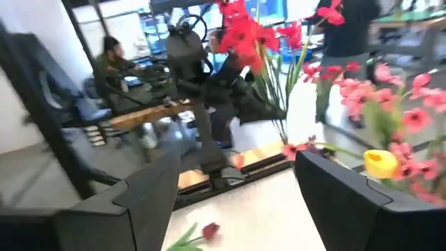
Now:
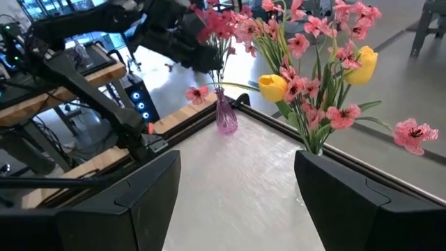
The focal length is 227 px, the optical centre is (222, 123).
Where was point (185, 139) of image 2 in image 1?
[261, 179]
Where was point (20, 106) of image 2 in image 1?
[130, 116]
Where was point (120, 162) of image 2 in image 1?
[198, 185]
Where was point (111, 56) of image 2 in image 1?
hidden
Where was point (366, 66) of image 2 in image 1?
out of view
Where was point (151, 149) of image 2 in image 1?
[228, 181]
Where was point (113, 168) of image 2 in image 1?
[192, 190]
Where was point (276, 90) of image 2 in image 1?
[384, 169]
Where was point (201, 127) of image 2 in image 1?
[279, 170]
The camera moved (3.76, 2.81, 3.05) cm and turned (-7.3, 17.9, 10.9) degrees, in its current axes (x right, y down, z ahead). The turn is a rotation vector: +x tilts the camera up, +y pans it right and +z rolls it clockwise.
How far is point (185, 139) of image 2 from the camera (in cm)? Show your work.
In image 1: (261, 179)
Lens distortion: small
With the camera's turn undone = (261, 179) rotated by (7.3, -17.9, -10.9) degrees = (197, 147)
Disparity in x = 197 - 185 = 12 px
Pixels from centre = 197 - 222 = -25 px
Depth = (focal length * move right - pixels from centre * move ahead) / disparity = (227 * 3.76 - (-25) * 3.05) / 12 = (853.52 - (-76.25)) / 12 = 929.77 / 12 = 77.5 cm
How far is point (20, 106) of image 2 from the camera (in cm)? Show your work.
In image 1: (130, 116)
Lens distortion: small
With the camera's turn undone = (130, 116) rotated by (7.3, -17.9, -10.9) degrees = (28, 111)
Disparity in x = 28 - 20 = 8 px, too small to triangulate
Depth by eye ~ 134.7 cm
